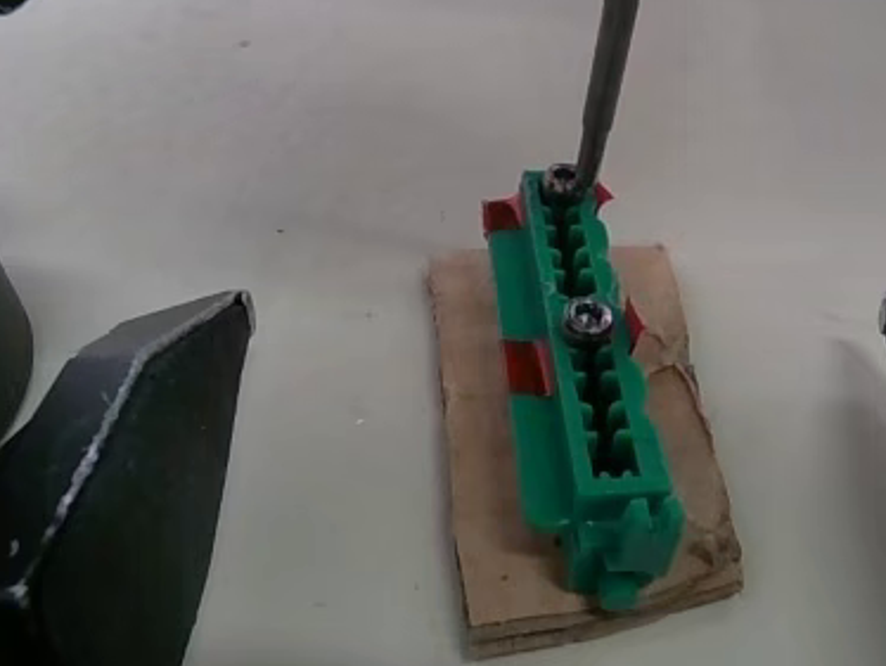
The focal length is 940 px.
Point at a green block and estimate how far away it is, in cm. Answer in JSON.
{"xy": [595, 479], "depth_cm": 8.3}
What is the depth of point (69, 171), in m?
0.13
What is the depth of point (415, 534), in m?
0.10
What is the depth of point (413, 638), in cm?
8.7
